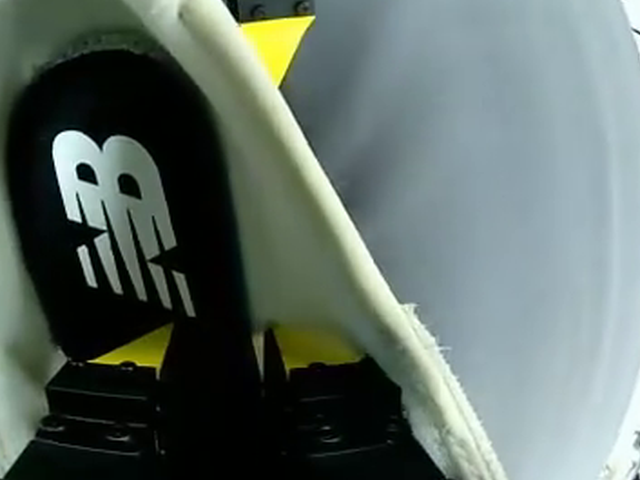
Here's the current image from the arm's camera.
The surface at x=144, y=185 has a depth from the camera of 9 cm.
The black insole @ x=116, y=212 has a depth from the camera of 9 cm.
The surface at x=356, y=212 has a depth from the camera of 15 cm.
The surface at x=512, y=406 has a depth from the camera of 21 cm.
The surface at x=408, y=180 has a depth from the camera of 16 cm.
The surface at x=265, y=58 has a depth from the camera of 9 cm.
